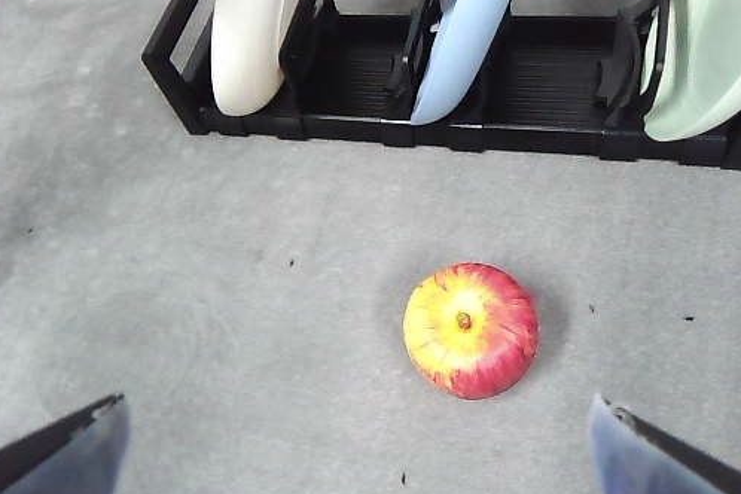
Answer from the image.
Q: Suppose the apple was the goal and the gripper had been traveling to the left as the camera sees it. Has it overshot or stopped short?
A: Overshot
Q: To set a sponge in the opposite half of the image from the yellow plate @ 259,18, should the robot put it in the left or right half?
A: Right
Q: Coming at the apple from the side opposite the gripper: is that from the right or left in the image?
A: Right
